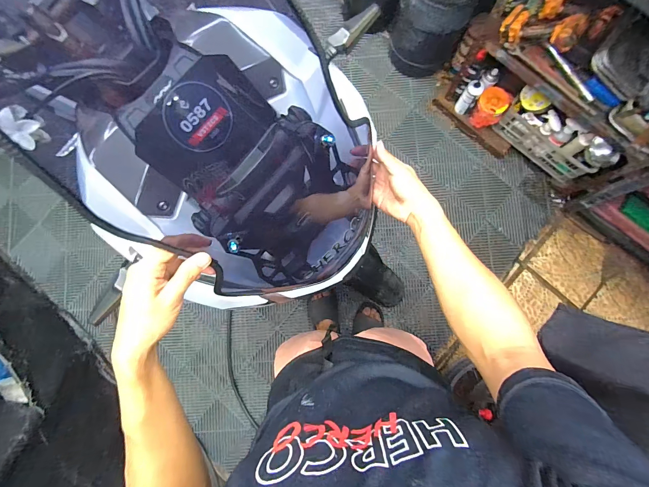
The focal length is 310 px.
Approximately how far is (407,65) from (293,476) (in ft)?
5.29

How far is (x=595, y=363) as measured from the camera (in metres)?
0.49

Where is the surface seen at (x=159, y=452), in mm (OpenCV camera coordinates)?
(-175, 222, 330)

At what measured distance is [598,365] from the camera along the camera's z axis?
481 mm

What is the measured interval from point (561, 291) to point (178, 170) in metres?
1.57

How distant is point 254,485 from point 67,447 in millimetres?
1091

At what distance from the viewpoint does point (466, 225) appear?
55.27 inches

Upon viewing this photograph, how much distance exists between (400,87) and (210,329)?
1.42 meters

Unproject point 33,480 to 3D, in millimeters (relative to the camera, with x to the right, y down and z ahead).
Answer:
(-784, 639, 839)

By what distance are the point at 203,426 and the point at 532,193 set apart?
1.75m

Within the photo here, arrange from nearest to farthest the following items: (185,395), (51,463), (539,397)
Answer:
(539,397) < (51,463) < (185,395)

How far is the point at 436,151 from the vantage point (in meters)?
1.44

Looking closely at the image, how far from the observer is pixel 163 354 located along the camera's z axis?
1347mm

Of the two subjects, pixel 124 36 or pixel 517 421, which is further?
pixel 124 36

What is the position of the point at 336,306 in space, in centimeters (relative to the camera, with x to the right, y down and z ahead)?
(5.3, 28.0, 137.0)

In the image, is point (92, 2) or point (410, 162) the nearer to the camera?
point (92, 2)

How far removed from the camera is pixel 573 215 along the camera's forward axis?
134.4cm

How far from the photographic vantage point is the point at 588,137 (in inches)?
43.93

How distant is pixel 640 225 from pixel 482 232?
1.782ft

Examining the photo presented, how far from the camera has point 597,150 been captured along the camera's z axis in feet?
3.94

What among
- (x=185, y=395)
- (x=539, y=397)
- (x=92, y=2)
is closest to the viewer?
(x=539, y=397)

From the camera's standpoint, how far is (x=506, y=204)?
1.37 meters

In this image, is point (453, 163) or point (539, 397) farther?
point (453, 163)
